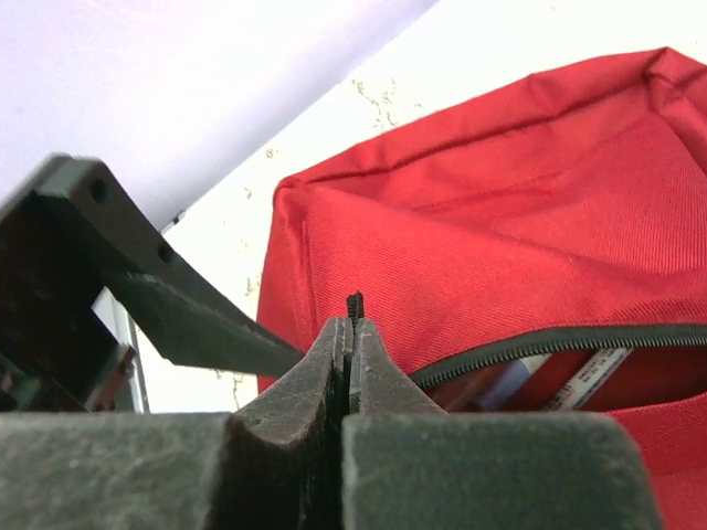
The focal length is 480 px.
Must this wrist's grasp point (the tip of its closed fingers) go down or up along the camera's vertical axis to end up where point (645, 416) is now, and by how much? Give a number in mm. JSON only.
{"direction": "down", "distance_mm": 37}

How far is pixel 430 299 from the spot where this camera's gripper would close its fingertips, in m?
0.072

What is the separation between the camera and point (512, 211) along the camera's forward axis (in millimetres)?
282

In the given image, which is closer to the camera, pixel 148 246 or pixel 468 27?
pixel 148 246

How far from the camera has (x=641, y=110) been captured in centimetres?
27.8

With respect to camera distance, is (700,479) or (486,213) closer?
(700,479)

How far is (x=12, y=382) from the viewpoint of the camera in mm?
154

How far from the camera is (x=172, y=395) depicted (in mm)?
445

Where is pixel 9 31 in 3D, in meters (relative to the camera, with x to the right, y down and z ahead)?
(-0.306, -0.208, 0.435)

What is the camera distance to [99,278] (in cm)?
18.2

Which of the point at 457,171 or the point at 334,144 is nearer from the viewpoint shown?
the point at 457,171

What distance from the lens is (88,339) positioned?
0.585 ft

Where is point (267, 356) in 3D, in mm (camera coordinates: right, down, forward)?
(-34, 37, 195)

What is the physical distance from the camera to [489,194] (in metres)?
0.302

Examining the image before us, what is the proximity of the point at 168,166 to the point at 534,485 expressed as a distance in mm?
608

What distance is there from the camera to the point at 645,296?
7.17 inches

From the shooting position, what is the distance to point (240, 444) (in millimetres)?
38

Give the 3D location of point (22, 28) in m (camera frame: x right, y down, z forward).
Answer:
(-0.296, -0.212, 0.438)

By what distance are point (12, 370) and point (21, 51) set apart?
422mm

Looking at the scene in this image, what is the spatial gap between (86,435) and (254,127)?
0.591m

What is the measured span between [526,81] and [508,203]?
0.090m

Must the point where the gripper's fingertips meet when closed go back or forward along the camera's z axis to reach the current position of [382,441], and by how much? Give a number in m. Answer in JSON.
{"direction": "back", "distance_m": 0.117}

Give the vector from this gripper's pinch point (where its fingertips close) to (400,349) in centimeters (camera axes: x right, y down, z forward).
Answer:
(1.9, 1.6, 5.6)

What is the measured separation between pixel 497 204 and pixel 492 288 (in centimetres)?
10.8

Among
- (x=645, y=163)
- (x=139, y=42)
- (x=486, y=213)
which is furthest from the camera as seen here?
(x=139, y=42)

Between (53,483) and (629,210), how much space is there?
0.798 feet

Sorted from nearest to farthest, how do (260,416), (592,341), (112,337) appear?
1. (260,416)
2. (592,341)
3. (112,337)
